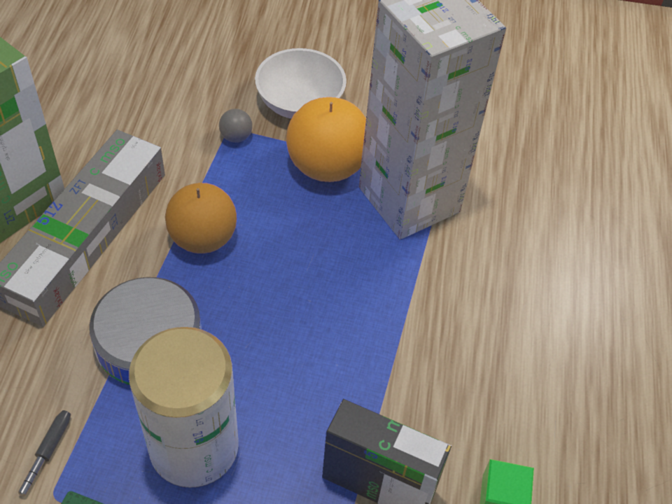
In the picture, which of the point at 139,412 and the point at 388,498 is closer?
the point at 139,412

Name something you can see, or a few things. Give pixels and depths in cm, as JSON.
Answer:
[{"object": "can", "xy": [137, 320], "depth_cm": 71.8}]

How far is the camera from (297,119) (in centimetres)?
81.9

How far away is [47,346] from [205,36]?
1.265 ft

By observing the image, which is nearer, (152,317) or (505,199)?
(152,317)

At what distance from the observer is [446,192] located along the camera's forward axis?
31.59 inches

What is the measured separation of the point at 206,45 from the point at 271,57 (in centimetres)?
8.9

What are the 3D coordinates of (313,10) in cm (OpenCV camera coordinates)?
(-2.4, -25.9, 99.9)

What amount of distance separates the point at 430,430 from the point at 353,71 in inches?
15.73

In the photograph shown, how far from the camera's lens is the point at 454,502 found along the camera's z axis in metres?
0.68

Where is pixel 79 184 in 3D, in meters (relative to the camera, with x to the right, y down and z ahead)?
(-0.218, -0.057, 0.791)

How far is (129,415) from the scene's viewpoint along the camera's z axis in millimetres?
709

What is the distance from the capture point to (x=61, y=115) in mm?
891

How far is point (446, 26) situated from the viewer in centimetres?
66.8

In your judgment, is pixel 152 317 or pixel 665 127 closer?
pixel 152 317

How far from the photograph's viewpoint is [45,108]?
0.90 m

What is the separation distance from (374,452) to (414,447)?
0.088 feet

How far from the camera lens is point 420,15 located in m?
0.67
